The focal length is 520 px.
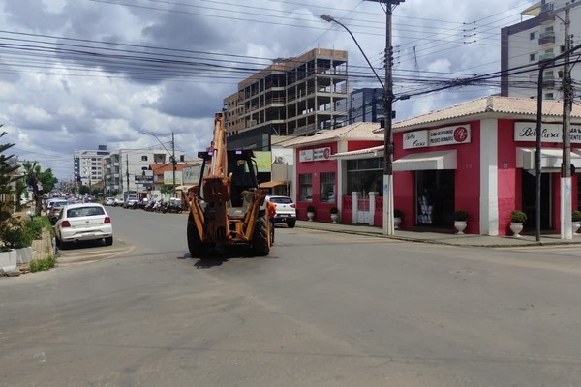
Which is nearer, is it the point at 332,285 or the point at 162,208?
the point at 332,285

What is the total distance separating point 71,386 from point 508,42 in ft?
283

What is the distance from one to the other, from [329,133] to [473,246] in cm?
1946

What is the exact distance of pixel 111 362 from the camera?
5.38 m

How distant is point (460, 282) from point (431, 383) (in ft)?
18.3

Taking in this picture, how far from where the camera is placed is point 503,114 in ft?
68.1

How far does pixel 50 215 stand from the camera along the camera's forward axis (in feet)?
116

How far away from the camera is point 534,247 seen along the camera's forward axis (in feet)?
59.3

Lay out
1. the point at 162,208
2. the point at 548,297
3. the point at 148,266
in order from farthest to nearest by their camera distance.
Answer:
the point at 162,208 > the point at 148,266 > the point at 548,297

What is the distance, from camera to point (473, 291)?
8797 mm

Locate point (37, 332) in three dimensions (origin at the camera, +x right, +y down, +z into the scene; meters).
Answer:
(-3.28, 1.80, 6.72)

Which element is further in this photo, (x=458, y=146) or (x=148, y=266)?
(x=458, y=146)

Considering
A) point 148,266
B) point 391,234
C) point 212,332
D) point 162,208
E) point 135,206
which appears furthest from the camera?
point 135,206

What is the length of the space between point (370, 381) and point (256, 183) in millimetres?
10472

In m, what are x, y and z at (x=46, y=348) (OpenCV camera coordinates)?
(-2.78, 1.78, 5.93)

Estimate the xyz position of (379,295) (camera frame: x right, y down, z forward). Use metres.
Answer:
(1.46, 1.68, 8.55)

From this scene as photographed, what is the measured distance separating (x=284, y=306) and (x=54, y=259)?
908 centimetres

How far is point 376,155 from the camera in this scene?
27406 mm

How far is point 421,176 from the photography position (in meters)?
25.7

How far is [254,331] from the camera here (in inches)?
253

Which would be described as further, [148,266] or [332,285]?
[148,266]

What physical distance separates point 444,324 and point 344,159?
24915 millimetres

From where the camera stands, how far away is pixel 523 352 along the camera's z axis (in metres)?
5.45
